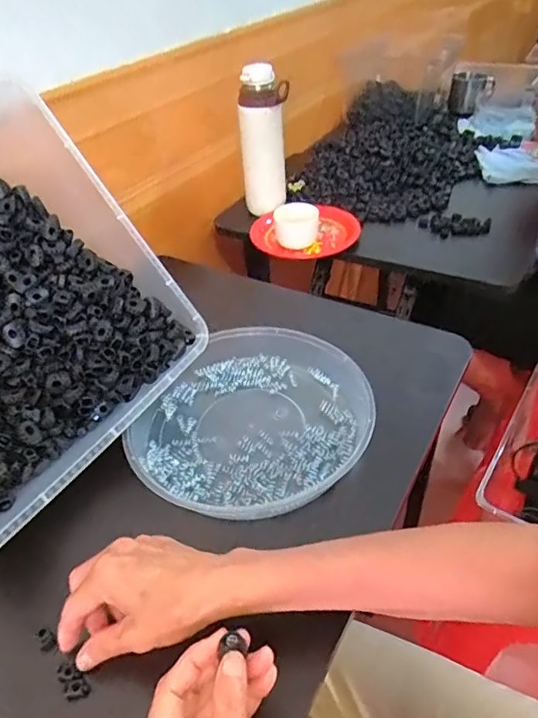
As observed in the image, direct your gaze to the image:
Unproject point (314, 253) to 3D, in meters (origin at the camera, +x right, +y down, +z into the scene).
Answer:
(0.068, -0.158, 0.771)

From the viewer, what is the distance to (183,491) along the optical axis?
459mm

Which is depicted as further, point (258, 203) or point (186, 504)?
point (258, 203)

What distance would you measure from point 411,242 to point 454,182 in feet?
0.636

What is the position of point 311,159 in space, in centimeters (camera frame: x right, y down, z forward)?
(8.4, -38.8, 100.1)

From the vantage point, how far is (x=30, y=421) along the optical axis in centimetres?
44.9

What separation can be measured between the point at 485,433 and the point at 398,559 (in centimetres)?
111.3

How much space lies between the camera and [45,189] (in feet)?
1.681

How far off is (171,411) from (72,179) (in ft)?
0.808

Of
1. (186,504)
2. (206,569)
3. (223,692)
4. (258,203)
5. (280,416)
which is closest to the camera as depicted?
(223,692)

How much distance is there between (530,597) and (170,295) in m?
0.393

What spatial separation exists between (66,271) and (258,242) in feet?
1.175

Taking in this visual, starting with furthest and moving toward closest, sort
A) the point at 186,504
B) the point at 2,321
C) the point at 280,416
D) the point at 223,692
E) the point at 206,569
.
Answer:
the point at 280,416 → the point at 2,321 → the point at 186,504 → the point at 206,569 → the point at 223,692

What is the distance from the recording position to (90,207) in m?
0.501

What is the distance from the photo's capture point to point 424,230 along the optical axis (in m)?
0.832

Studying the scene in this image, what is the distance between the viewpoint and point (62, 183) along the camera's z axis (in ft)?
1.639

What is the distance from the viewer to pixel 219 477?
469 mm

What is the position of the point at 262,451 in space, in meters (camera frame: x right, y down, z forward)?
(-0.006, 0.088, 0.491)

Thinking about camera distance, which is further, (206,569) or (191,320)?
(191,320)

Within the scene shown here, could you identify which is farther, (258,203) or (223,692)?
(258,203)

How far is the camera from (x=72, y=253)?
517 millimetres

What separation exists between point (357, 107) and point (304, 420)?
94.7 centimetres

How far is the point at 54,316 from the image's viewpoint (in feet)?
1.576
